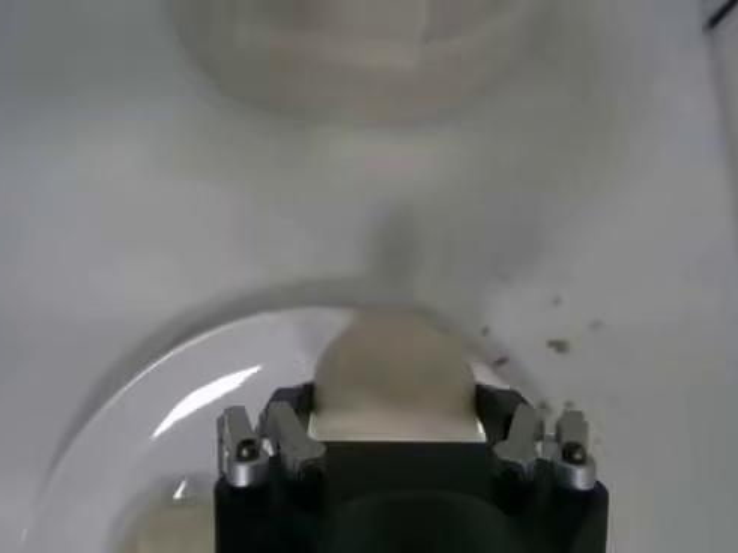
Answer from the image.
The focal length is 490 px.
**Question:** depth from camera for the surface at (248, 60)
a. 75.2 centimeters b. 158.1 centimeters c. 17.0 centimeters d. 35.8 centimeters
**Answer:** d

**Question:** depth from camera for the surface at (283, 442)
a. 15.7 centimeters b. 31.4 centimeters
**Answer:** a

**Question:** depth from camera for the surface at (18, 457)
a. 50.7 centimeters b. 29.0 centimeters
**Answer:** b

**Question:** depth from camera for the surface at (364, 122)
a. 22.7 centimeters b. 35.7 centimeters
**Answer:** b

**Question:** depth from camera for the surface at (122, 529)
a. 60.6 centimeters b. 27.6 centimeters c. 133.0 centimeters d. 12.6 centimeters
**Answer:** b

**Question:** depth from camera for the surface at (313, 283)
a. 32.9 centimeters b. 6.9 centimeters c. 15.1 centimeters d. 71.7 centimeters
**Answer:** a

